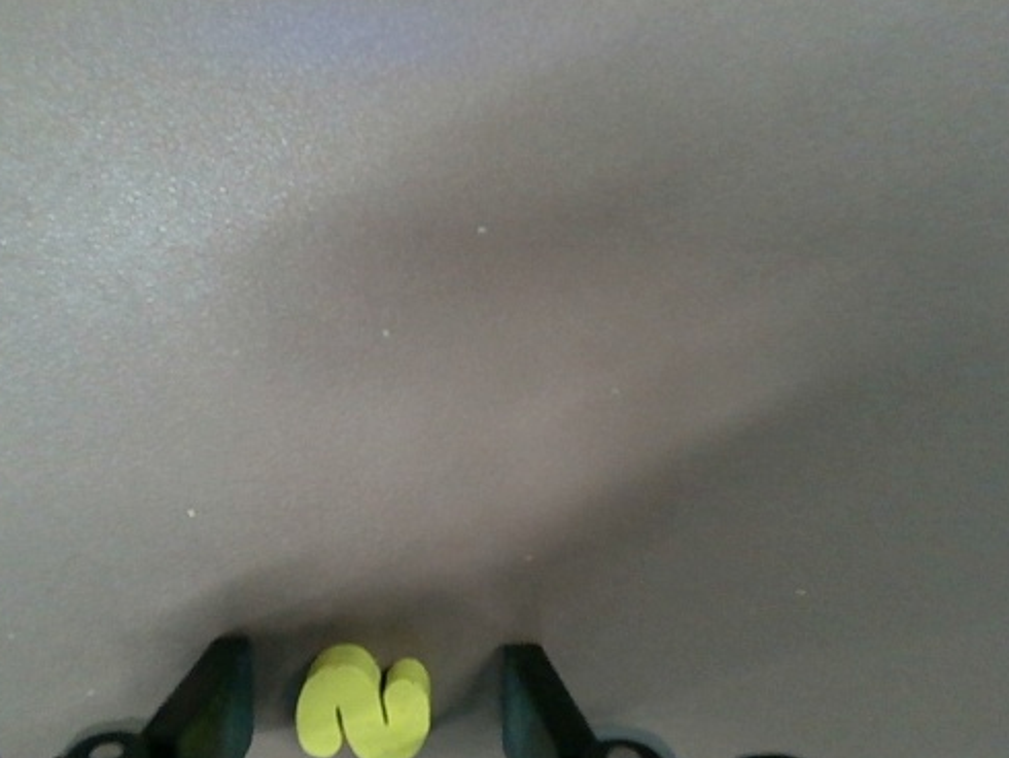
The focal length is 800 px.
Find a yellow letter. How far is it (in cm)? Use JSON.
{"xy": [340, 703], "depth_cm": 14.6}
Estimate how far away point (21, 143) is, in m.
0.135
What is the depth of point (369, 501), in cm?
14.6
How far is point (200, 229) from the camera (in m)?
0.137
